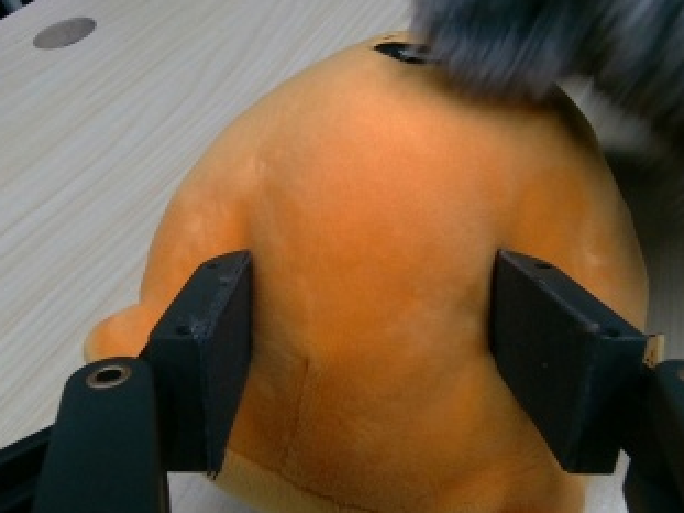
Relative to the camera, the spot at [676, 36] sits at a depth of 99 mm.
Depth-wise, of the spot at [210, 437] and the spot at [667, 58], the nearer is the spot at [210, 437].
In the real scene, the spot at [254, 379] and the plush near [381, 265] are separated by 33 mm, point to point.
